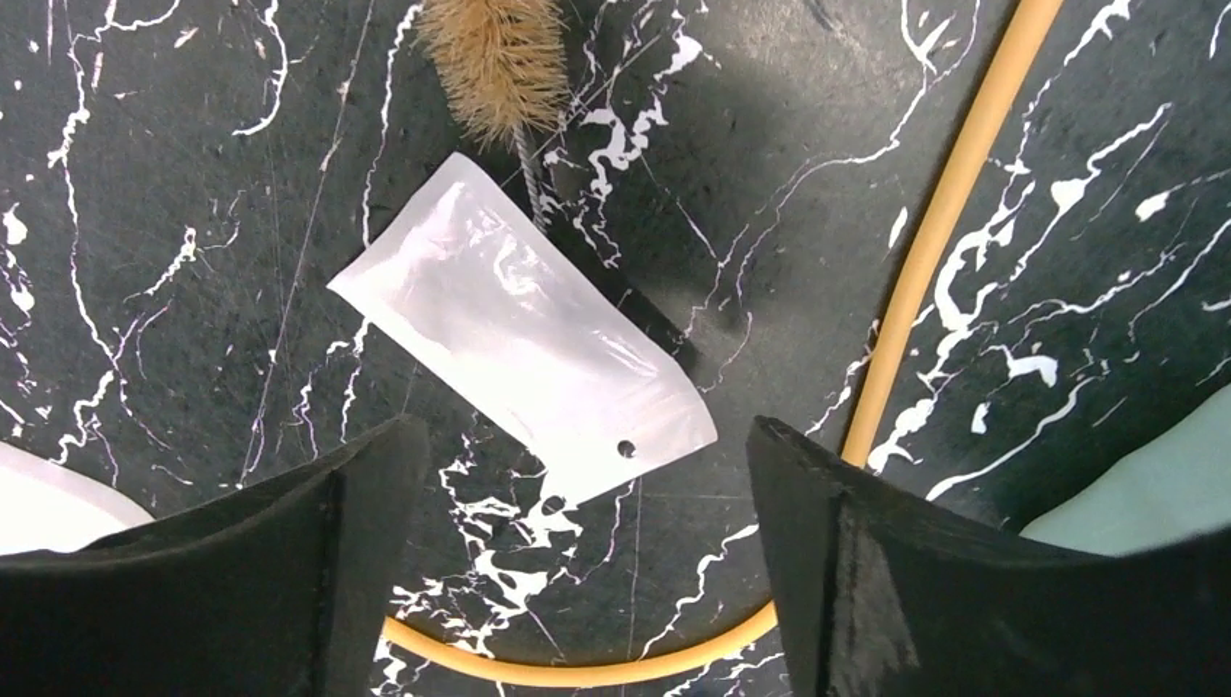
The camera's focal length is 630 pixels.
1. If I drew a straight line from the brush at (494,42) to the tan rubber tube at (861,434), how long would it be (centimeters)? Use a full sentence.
A straight line from the brush at (494,42) to the tan rubber tube at (861,434) would be 14 cm long.
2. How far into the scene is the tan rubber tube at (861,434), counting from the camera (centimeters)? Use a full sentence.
The depth of the tan rubber tube at (861,434) is 18 cm.
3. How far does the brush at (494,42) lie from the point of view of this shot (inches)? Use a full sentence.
Along the camera's viewing axis, the brush at (494,42) is 5 in out.
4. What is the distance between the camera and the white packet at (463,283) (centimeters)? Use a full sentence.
The distance between the lens and the white packet at (463,283) is 16 cm.
